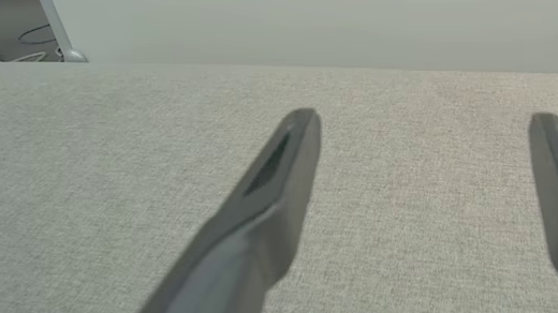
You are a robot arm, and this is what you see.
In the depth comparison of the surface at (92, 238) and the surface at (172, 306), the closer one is the surface at (172, 306).
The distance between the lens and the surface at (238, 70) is 52.4 cm.
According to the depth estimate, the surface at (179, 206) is 35.0 cm from the camera.
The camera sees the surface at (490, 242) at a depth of 27.1 cm.
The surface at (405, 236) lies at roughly 28.8 cm from the camera.
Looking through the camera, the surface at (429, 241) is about 28.0 cm away.
